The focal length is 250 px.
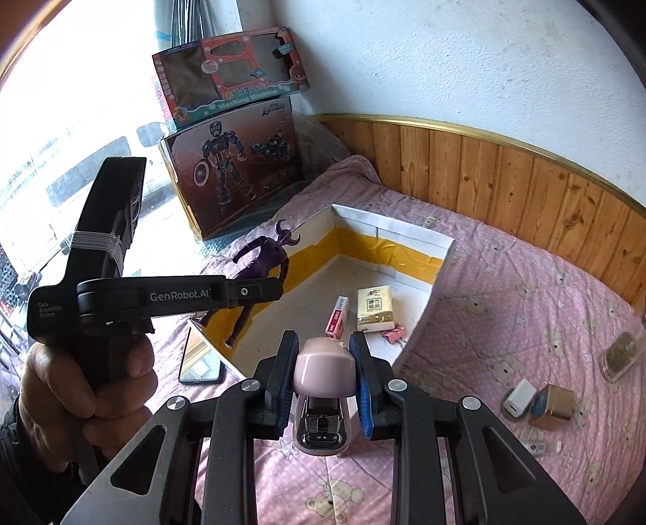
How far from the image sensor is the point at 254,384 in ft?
0.258

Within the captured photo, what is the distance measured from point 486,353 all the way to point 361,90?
2.347 feet

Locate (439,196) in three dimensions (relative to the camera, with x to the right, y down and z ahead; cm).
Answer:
(31.6, -20.8, 59.9)

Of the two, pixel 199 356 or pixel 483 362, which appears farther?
pixel 199 356

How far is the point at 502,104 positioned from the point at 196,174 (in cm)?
76.4

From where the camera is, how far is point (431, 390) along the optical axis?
27.8cm

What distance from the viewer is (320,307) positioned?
0.415 metres

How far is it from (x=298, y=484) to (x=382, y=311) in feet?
0.867

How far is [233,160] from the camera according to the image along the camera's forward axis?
644mm

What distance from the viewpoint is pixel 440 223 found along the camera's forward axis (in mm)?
546

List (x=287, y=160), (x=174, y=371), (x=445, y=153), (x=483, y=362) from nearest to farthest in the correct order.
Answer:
(x=483, y=362) < (x=174, y=371) < (x=445, y=153) < (x=287, y=160)

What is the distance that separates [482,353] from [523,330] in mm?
99

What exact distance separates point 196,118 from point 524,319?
86.3 centimetres

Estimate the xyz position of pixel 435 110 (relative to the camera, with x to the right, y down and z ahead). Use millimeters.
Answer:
(273, -396, 460)

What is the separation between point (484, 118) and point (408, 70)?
8.74 inches

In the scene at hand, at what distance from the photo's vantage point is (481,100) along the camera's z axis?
0.359 meters

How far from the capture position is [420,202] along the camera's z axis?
24.78 inches

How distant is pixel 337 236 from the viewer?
466 millimetres

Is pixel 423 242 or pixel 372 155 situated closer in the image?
pixel 423 242

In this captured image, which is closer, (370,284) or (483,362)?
(483,362)

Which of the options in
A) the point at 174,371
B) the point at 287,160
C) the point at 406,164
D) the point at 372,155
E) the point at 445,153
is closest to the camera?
the point at 174,371

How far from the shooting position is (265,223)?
0.653 meters

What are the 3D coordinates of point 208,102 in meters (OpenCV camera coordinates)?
(-0.315, -0.473, 0.515)
